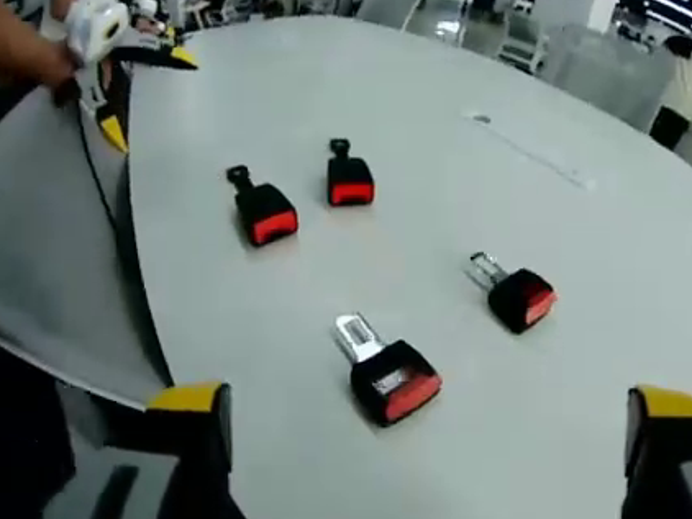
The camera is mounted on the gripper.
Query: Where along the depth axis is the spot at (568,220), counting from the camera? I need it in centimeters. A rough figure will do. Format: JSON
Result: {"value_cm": 38}
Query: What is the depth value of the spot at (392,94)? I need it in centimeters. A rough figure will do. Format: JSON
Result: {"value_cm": 65}
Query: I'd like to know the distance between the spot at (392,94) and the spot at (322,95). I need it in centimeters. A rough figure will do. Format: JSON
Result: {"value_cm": 15}
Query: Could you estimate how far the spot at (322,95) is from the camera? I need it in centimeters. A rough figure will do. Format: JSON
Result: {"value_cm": 62}
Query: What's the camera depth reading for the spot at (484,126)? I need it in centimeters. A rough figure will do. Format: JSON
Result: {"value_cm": 56}
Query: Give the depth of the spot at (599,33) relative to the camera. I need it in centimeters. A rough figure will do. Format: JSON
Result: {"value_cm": 76}
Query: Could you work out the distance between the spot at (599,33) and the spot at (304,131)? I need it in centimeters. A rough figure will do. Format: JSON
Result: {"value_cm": 111}
